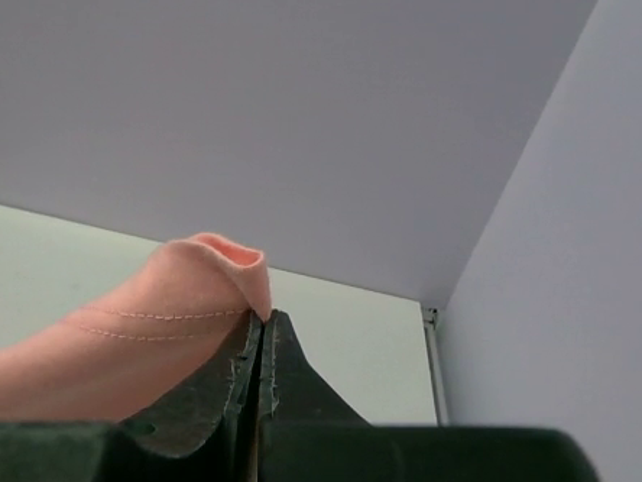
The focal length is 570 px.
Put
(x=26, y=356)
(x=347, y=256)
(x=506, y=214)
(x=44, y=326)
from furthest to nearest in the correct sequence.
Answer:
1. (x=347, y=256)
2. (x=506, y=214)
3. (x=44, y=326)
4. (x=26, y=356)

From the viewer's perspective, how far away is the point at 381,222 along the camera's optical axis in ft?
2.840

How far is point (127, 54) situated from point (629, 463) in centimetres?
70.8

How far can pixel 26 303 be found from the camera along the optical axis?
0.731 m

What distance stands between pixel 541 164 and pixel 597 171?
13.1cm

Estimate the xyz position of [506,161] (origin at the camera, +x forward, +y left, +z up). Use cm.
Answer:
(80.0, -25.5, 10.9)

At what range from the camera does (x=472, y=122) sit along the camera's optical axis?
30.31 inches

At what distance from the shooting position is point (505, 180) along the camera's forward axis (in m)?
0.817

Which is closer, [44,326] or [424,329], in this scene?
[44,326]

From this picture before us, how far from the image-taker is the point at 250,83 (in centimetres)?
75.0

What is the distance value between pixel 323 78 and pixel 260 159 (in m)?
0.147

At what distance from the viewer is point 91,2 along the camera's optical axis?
2.291 ft

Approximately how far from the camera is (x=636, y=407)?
46.9 centimetres

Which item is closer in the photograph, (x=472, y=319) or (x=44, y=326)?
(x=44, y=326)

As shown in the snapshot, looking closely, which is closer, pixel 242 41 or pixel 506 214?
pixel 242 41

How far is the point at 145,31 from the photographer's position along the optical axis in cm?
71.6

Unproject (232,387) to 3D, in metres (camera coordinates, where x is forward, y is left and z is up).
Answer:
(0.091, 0.015, -0.024)

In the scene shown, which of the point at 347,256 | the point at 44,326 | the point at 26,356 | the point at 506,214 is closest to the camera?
the point at 26,356

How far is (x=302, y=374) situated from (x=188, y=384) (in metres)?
0.019

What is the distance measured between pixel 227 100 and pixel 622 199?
0.486 meters

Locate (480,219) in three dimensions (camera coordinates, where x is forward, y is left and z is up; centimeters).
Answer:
(85.4, -23.4, 3.2)

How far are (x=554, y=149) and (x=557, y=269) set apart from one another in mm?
159

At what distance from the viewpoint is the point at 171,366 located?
6.09 inches
